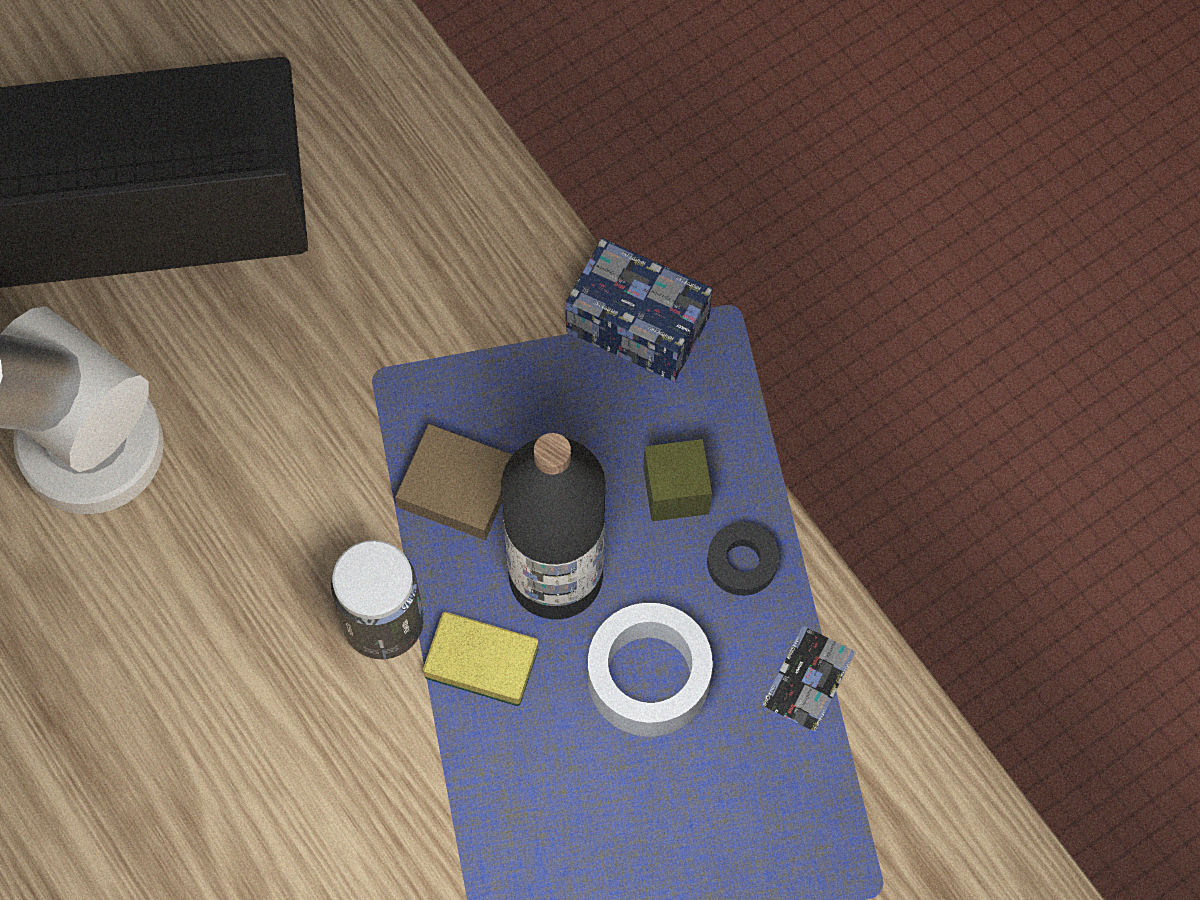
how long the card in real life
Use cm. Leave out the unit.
8
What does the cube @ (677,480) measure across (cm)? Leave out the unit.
6
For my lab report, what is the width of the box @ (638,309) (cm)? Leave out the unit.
13
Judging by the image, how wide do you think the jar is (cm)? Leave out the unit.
7
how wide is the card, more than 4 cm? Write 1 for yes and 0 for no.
1
